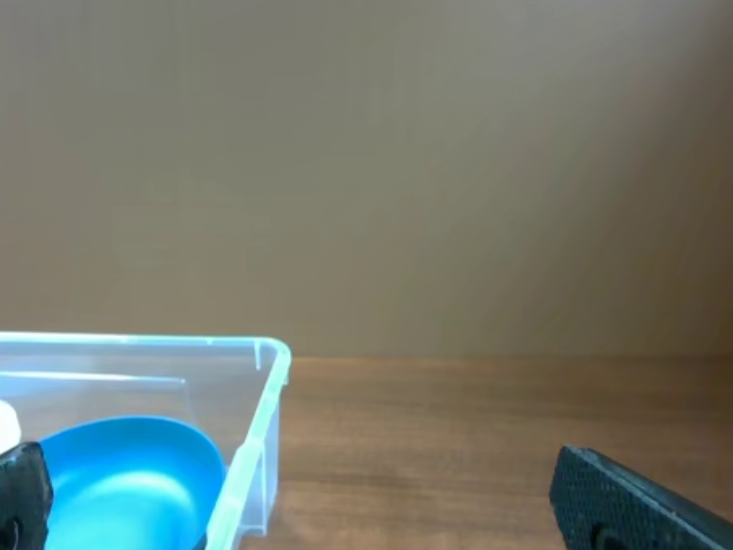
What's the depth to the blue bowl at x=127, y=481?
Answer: 416 millimeters.
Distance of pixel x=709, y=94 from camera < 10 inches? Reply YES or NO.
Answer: NO.
